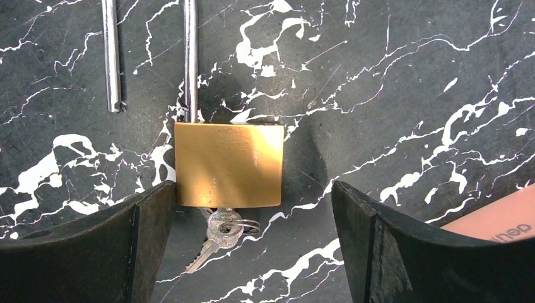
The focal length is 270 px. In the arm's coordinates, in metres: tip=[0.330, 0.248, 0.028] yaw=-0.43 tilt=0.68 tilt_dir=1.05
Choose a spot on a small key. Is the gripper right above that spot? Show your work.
Small key: pixel (217, 235)
Spot straight below the gripper: (253, 186)
Offset right in the image: about -0.021 m
Offset up in the image: about -0.033 m
Image right, in the arm's axes = (cos(yaw), sin(yaw)) = (cos(-0.43), sin(-0.43)) = (0.909, -0.417)
Image up, in the arm's axes = (-sin(yaw), cos(yaw)) = (0.417, 0.909)
Move = offset right * image right + offset up * image up = -0.021 * (0.909, -0.417) + (-0.033) * (0.417, 0.909) = (-0.033, -0.021) m
Goal = tip + move = (0.330, 0.248) + (-0.033, -0.021) = (0.297, 0.227) m
Distance to move = sqrt((-0.033)^2 + (-0.021)^2) = 0.039 m
Lined up (within 0.02 m)? 0.039 >= 0.02, so no
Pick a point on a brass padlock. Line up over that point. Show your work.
Brass padlock: pixel (228, 165)
Spot straight below the gripper: (253, 186)
Offset right in the image: about -0.013 m
Offset up in the image: about 0.013 m
Image right, in the arm's axes = (cos(yaw), sin(yaw)) = (cos(-0.43), sin(-0.43)) = (0.909, -0.417)
Image up, in the arm's axes = (-sin(yaw), cos(yaw)) = (0.417, 0.909)
Move = offset right * image right + offset up * image up = -0.013 * (0.909, -0.417) + 0.013 * (0.417, 0.909) = (-0.006, 0.017) m
Goal = tip + move = (0.330, 0.248) + (-0.006, 0.017) = (0.324, 0.265) m
Distance to move = sqrt((-0.006)^2 + 0.017^2) = 0.018 m
Lined up already (within 0.02 m)? 0.018 < 0.02, so yes
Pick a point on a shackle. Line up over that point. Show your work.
Shackle: pixel (189, 57)
Spot straight below the gripper: (253, 186)
Offset right in the image: about -0.031 m
Offset up in the image: about 0.067 m
Image right, in the arm's axes = (cos(yaw), sin(yaw)) = (cos(-0.43), sin(-0.43)) = (0.909, -0.417)
Image up, in the arm's axes = (-sin(yaw), cos(yaw)) = (0.417, 0.909)
Move = offset right * image right + offset up * image up = -0.031 * (0.909, -0.417) + 0.067 * (0.417, 0.909) = (0.000, 0.074) m
Goal = tip + move = (0.330, 0.248) + (0.000, 0.074) = (0.330, 0.322) m
Distance to move = sqrt(0.000^2 + 0.074^2) = 0.074 m
Lined up already (within 0.02 m)? 0.074 >= 0.02, so no
